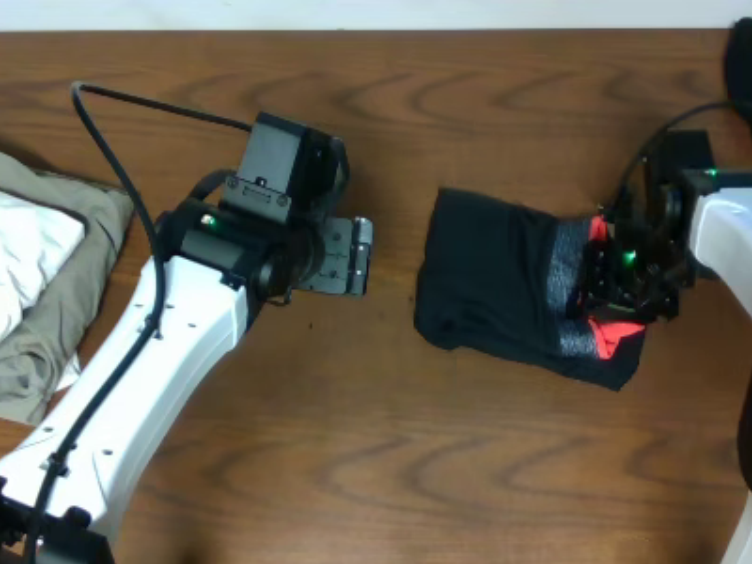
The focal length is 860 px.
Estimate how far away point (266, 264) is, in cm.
54.9
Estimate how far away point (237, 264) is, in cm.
53.0
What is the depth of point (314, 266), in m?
0.701
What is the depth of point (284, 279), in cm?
59.0
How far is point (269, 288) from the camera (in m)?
0.561
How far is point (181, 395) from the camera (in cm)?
51.3
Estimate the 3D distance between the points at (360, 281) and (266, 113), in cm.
18.9
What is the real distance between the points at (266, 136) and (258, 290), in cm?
10.9
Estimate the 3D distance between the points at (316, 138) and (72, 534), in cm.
32.2
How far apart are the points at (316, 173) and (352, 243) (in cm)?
10.0
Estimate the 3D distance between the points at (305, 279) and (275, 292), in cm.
14.4
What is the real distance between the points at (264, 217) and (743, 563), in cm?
41.6
